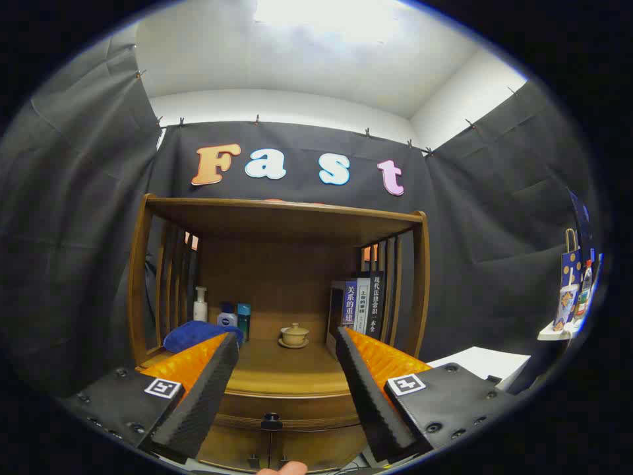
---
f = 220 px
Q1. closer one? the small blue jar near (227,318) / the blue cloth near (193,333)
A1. The blue cloth

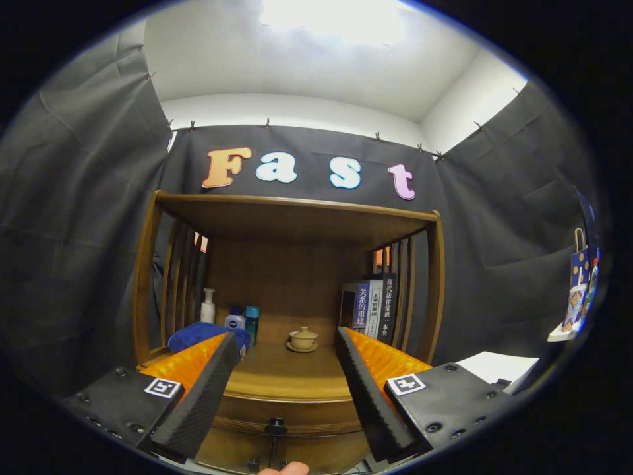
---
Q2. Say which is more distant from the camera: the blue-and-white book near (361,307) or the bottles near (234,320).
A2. The bottles

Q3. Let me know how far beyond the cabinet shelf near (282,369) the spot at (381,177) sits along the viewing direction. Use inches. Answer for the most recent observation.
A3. 43.1 inches

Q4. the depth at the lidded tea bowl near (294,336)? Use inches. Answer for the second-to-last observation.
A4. 24.0 inches

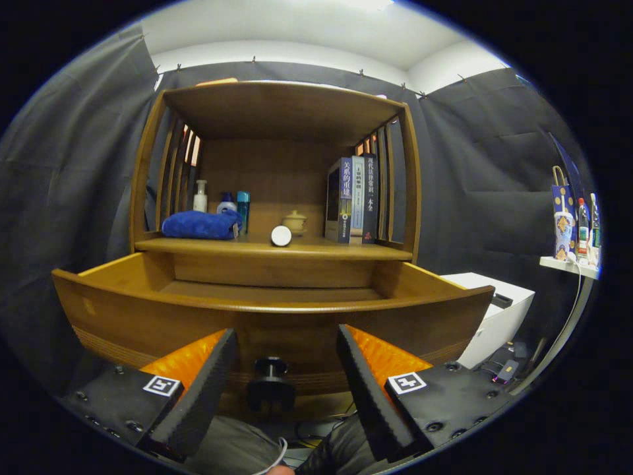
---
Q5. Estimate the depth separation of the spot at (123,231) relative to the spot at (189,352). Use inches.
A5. 26.6 inches

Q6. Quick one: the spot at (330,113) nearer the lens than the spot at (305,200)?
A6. Yes

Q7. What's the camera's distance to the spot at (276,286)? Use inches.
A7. 19.3 inches

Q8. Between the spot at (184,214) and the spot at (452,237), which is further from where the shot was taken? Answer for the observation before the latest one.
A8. The spot at (452,237)

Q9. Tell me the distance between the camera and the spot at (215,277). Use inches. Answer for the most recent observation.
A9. 18.2 inches

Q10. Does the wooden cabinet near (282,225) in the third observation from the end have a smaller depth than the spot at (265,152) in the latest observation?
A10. Yes

